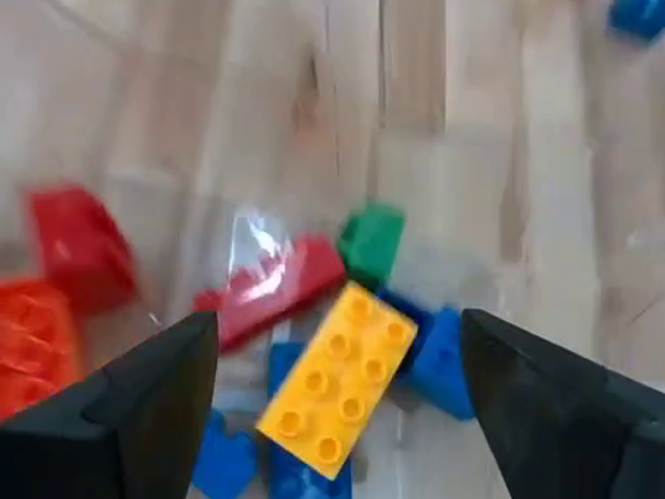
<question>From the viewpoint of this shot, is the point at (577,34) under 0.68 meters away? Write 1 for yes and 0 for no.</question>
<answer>1</answer>
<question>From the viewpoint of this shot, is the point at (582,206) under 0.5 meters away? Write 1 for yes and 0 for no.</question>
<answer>1</answer>
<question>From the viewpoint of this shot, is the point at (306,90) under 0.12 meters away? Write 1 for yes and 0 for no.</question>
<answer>0</answer>
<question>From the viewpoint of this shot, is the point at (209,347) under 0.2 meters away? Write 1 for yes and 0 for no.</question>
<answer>1</answer>
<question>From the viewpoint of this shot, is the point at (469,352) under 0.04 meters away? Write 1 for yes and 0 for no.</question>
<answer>0</answer>
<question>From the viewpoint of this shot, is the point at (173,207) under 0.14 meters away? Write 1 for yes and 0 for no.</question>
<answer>0</answer>
